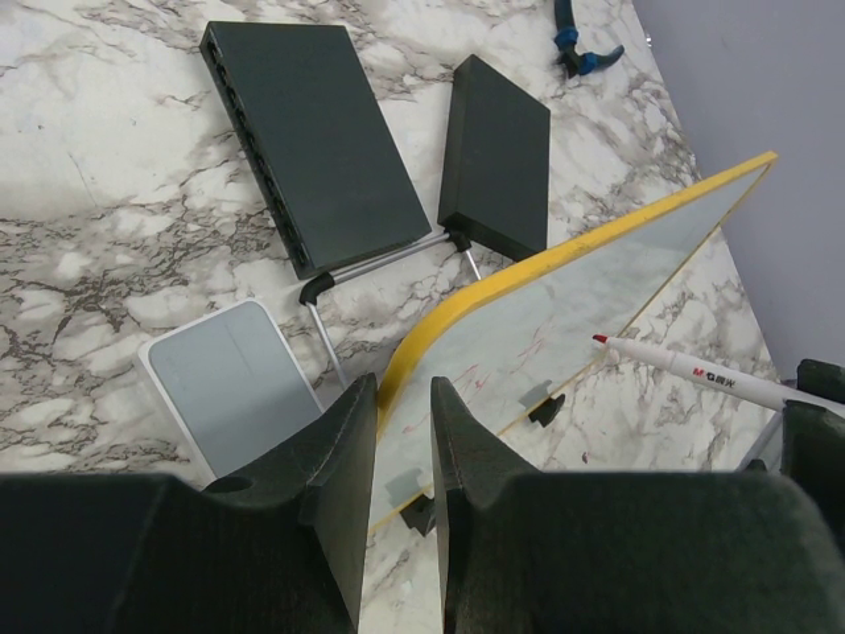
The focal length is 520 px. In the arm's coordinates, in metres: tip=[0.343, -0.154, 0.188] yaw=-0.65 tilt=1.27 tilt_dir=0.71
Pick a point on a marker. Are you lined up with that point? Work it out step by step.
Marker: pixel (770, 395)
Going straight down, the gripper lands at: (403, 388)
Gap right in the image ≈ 0.131 m
Gap up in the image ≈ 0.006 m
Image right, in the arm's axes = (cos(yaw), sin(yaw)) = (cos(-0.65), sin(-0.65)) = (0.796, -0.605)
Image up, in the arm's axes = (-sin(yaw), cos(yaw)) = (0.605, 0.796)
Move = gap right · image right + gap up · image up = 0.131 · (0.796, -0.605) + 0.006 · (0.605, 0.796) = (0.108, -0.074) m
Target = tip + move = (0.343, -0.154) + (0.108, -0.074) = (0.451, -0.228) m
Distance to move = √(0.108² + (-0.074)²) = 0.131 m
Lined up (within 0.02 m)? 0.131 ≥ 0.02, so no
